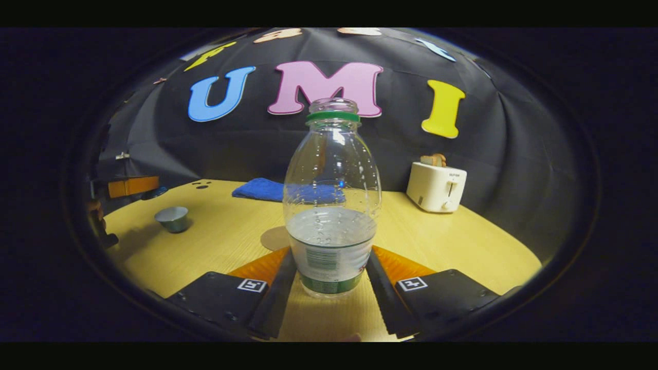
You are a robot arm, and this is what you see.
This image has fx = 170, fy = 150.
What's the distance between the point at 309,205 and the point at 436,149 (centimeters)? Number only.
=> 75.8
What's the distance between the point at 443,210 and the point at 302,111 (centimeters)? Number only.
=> 64.4
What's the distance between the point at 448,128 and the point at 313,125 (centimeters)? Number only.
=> 78.4
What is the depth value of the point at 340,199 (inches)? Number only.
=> 3.6
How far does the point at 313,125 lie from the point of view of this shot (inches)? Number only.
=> 3.8
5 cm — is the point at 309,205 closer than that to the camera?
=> No
